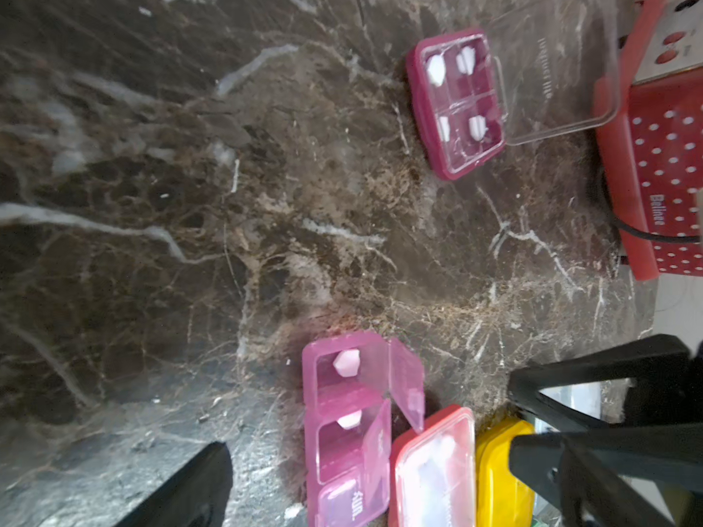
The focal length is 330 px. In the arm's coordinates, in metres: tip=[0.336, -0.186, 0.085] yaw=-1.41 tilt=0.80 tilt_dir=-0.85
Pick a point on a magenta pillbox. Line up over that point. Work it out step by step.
Magenta pillbox: pixel (456, 101)
Where the gripper would land: (287, 384)
Error right in the picture ~ 0.103 m
Error up in the picture ~ 0.140 m
Picture right, in the arm's axes = (cos(yaw), sin(yaw)) = (cos(-1.41), sin(-1.41)) = (0.160, -0.987)
Picture up, in the arm's axes = (-sin(yaw), cos(yaw)) = (0.987, 0.160)
Move = error right * picture right + error up * picture up = 0.103 * (0.160, -0.987) + 0.140 * (0.987, 0.160) = (0.155, -0.079) m
Goal = tip + move = (0.336, -0.186) + (0.155, -0.079) = (0.491, -0.265) m
Distance to move = sqrt(0.155**2 + (-0.079)**2) = 0.174 m
Lined up to begin with (within 0.02 m)? 0.174 >= 0.02, so no
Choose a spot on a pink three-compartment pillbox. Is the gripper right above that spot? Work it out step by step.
Pink three-compartment pillbox: pixel (353, 439)
Where the gripper would land: (287, 384)
Error right in the picture ~ 0.027 m
Error up in the picture ~ -0.029 m
Picture right, in the arm's axes = (cos(yaw), sin(yaw)) = (cos(-1.41), sin(-1.41)) = (0.160, -0.987)
Picture up, in the arm's axes = (-sin(yaw), cos(yaw)) = (0.987, 0.160)
Move = error right * picture right + error up * picture up = 0.027 * (0.160, -0.987) + (-0.029) * (0.987, 0.160) = (-0.024, -0.031) m
Goal = tip + move = (0.336, -0.186) + (-0.024, -0.031) = (0.312, -0.217) m
Distance to move = sqrt((-0.024)**2 + (-0.031)**2) = 0.039 m
Lined up (within 0.02 m)? 0.039 >= 0.02, so no
